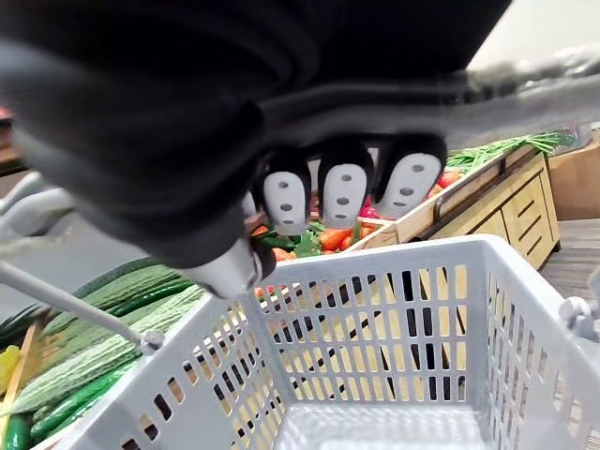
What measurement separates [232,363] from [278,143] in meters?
0.249

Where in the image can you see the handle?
[75,307]

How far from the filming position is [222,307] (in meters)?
0.271

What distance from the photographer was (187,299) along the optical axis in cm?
60.1

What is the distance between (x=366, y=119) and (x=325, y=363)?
309 millimetres

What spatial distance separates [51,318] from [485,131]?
111.2cm

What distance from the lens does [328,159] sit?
0.082 meters

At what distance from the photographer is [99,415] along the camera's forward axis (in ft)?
0.535

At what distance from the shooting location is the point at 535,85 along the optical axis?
0.215 ft

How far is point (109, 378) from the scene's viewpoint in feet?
1.568

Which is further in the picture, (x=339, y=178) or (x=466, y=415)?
(x=466, y=415)

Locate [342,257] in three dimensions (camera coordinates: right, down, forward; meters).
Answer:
(0.049, 0.021, 0.277)

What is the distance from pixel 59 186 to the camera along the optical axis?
2.31 inches

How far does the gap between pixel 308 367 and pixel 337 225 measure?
28.3 centimetres

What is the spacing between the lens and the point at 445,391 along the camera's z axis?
304 millimetres

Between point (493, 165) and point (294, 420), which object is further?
point (493, 165)

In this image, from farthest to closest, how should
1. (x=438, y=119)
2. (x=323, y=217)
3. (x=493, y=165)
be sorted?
1. (x=493, y=165)
2. (x=323, y=217)
3. (x=438, y=119)

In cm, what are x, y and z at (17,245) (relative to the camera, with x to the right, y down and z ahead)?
(-11.8, 0.4, 12.0)
